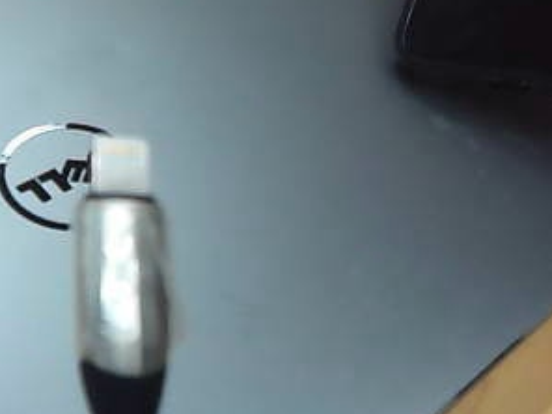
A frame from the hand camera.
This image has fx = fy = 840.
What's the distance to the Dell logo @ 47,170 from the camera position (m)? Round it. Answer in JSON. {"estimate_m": 0.23}
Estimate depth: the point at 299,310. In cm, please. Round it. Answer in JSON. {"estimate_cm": 22}
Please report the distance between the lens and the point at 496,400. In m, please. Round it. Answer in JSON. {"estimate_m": 0.24}
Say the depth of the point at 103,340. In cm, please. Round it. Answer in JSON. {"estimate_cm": 9}
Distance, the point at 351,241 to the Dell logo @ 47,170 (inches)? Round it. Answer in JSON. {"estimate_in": 3}
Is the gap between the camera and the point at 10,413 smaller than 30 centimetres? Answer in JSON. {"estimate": true}
